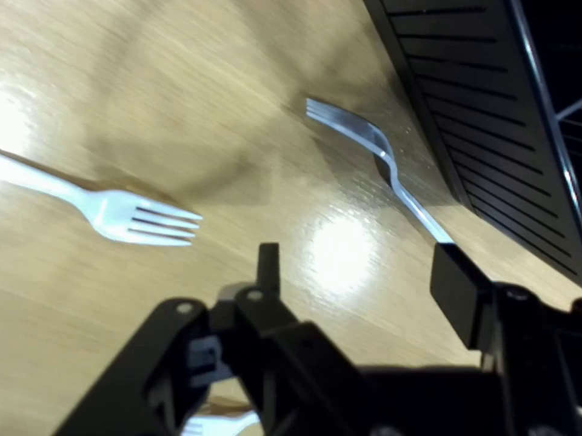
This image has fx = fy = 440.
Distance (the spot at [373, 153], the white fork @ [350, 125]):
2.2 cm
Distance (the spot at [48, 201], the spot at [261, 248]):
12.7 cm
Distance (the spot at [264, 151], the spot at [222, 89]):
3.7 cm
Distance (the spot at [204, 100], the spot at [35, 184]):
9.0 cm
